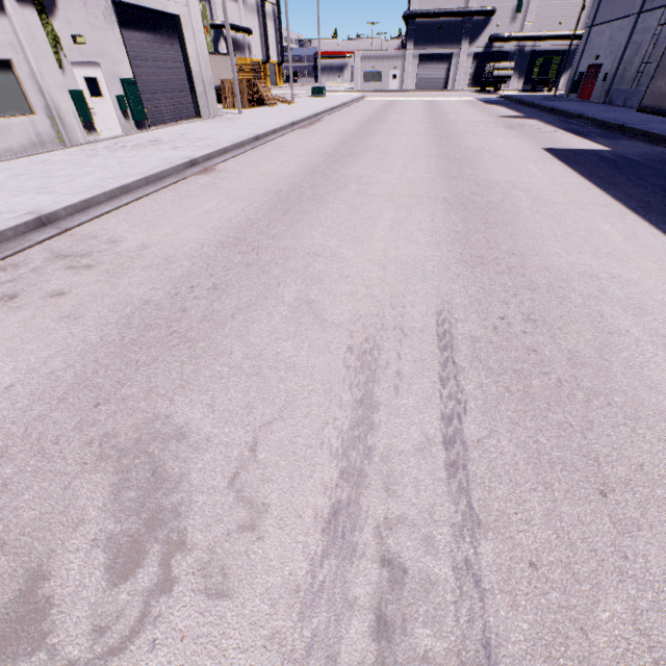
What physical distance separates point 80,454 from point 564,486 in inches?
131

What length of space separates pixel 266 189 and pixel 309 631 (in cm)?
812

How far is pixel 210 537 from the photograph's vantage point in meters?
1.96

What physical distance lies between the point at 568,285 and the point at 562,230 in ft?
6.87

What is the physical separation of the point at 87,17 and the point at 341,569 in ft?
64.3

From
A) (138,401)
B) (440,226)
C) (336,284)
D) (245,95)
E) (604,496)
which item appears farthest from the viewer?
(245,95)

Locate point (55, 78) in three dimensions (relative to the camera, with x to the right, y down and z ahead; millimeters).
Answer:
(-9668, -8870, 11609)

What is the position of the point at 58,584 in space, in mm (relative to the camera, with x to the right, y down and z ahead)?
(-1468, 1345, 1782)

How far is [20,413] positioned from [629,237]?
8.12m

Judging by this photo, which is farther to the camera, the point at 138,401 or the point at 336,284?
the point at 336,284

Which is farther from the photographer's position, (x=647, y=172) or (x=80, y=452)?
(x=647, y=172)

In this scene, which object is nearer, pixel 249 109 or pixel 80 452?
pixel 80 452

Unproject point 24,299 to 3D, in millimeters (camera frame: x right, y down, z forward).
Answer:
(-3808, -417, 4109)

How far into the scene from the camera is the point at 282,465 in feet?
7.58

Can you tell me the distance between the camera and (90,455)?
7.84 feet

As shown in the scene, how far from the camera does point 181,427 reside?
8.45 ft

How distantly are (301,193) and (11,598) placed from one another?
761 centimetres

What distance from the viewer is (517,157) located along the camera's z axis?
419 inches

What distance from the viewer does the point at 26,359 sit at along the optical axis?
127 inches

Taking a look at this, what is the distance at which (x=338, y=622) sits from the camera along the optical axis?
1.64m

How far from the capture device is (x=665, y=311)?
12.2 feet

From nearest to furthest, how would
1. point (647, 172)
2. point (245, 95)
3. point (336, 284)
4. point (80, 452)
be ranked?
point (80, 452) < point (336, 284) < point (647, 172) < point (245, 95)

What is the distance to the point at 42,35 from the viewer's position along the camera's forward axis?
1105 cm
